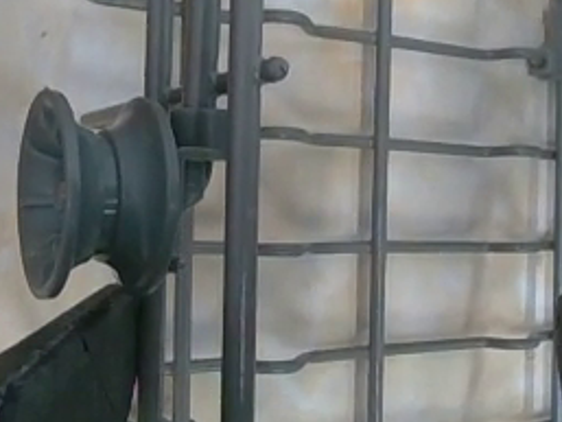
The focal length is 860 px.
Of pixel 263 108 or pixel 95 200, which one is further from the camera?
pixel 263 108

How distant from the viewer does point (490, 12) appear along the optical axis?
0.854 feet

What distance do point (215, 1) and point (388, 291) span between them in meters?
0.135

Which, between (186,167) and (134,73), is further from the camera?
(134,73)

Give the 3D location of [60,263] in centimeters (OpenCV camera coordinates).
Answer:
(-3.0, 0.7, 11.8)

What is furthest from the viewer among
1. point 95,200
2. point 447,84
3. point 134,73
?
point 447,84

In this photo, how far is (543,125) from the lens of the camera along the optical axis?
0.271 meters

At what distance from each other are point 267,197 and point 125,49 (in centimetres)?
5.2

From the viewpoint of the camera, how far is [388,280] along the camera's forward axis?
24.3cm

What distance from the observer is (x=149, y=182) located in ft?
0.395

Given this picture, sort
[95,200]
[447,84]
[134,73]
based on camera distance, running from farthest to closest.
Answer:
[447,84] → [134,73] → [95,200]

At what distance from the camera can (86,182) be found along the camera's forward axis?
11.7 centimetres

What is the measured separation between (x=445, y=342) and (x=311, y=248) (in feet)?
0.177

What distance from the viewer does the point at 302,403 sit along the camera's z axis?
0.231 metres

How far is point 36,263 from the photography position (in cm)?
12.7

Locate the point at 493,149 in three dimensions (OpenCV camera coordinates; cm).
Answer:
(6.6, -1.9, 26.0)

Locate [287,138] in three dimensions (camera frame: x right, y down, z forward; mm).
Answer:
(2, -19, 228)

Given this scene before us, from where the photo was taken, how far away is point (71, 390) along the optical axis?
0.381 ft

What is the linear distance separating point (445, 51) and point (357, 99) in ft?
0.115

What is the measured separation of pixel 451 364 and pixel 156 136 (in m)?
0.161

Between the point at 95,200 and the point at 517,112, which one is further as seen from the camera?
the point at 517,112

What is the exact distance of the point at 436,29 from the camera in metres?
0.251

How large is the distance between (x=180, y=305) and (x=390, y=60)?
9.1 centimetres
